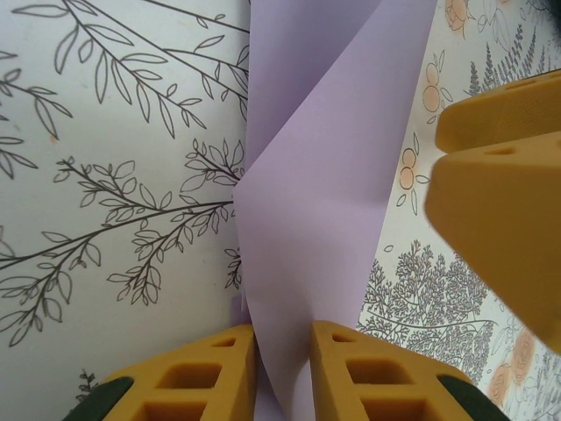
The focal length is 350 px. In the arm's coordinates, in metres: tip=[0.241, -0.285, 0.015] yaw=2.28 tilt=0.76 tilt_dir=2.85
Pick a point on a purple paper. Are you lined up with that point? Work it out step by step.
Purple paper: pixel (310, 199)
Going straight down, the gripper lands at: (283, 339)
Offset right in the image ≈ 0.007 m
Offset up in the image ≈ 0.037 m
Image right, in the arm's axes = (cos(yaw), sin(yaw)) = (cos(2.28), sin(2.28)) = (-0.651, 0.759)
Image up, in the arm's axes = (-sin(yaw), cos(yaw)) = (-0.759, -0.651)
Move = offset right · image right + offset up · image up = 0.007 · (-0.651, 0.759) + 0.037 · (-0.759, -0.651) = (-0.033, -0.019) m
Target = tip + move = (0.241, -0.285) + (-0.033, -0.019) = (0.208, -0.304) m
Distance to move = √((-0.033)² + (-0.019)²) = 0.038 m
Lined up (within 0.02 m)? 0.038 ≥ 0.02, so no
